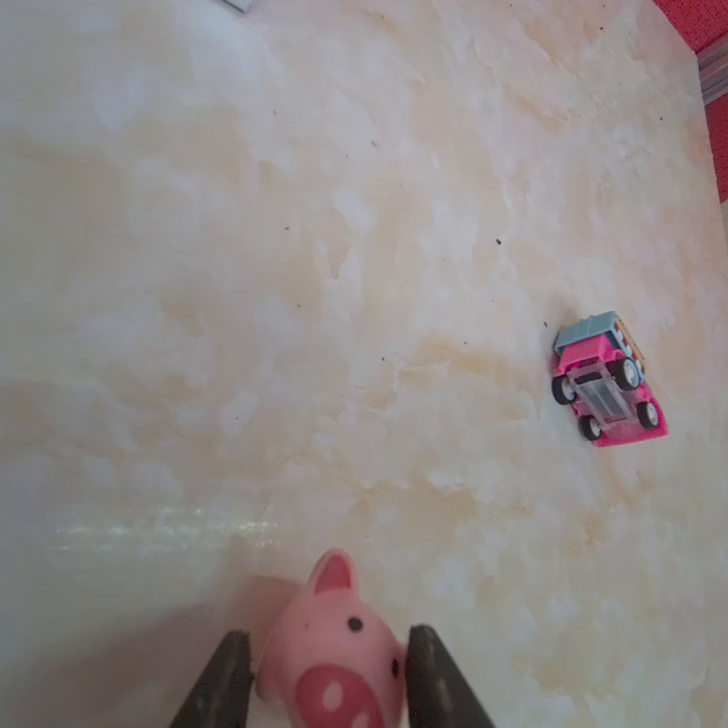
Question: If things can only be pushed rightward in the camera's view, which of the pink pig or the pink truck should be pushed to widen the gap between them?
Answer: the pink truck

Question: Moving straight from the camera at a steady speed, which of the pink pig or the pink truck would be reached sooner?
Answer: the pink pig

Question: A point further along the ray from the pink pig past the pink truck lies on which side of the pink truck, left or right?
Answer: right

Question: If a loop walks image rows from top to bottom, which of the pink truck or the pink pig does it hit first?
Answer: the pink truck

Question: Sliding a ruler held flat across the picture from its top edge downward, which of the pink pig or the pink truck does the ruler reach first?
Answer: the pink truck

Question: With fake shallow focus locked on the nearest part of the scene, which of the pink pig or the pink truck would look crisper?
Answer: the pink pig

